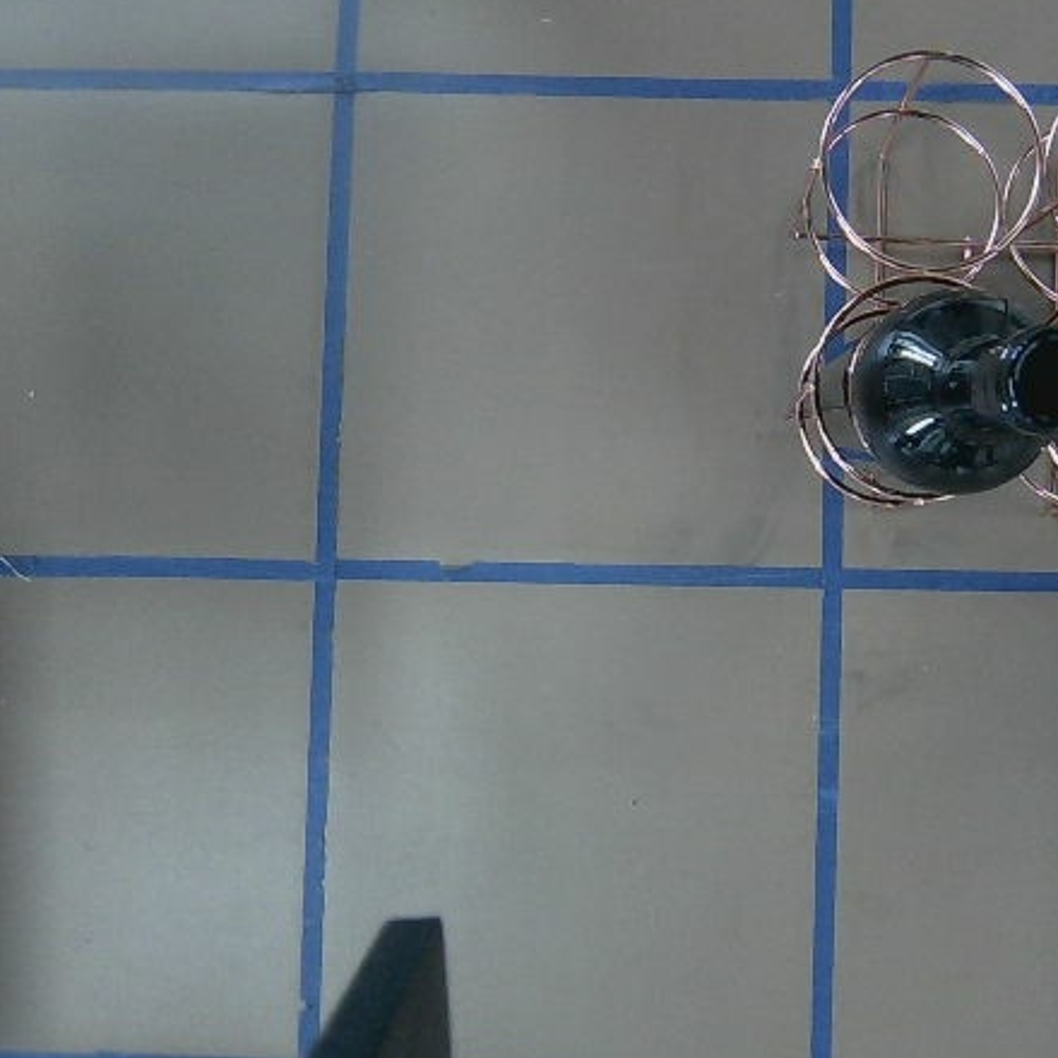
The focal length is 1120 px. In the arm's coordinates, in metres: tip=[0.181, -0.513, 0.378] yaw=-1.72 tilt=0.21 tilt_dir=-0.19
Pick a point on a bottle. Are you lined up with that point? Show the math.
Bottle: pixel (955, 390)
Where the gripper would land: (719, 719)
Gap right in the image ≈ 0.074 m
Gap up in the image ≈ 0.116 m
Image right, in the arm's axes = (cos(yaw), sin(yaw)) = (cos(-1.72), sin(-1.72)) = (-0.149, -0.989)
Image up, in the arm's axes = (-sin(yaw), cos(yaw)) = (0.989, -0.149)
Move = gap right * image right + gap up * image up = 0.074 * (-0.149, -0.989) + 0.116 * (0.989, -0.149) = (0.104, -0.090) m
Target = tip + move = (0.181, -0.513) + (0.104, -0.090) = (0.285, -0.603) m
Length of the move = sqrt(0.104^2 + (-0.090)^2) = 0.138 m
Lined up (within 0.02 m)? 0.138 >= 0.02, so no
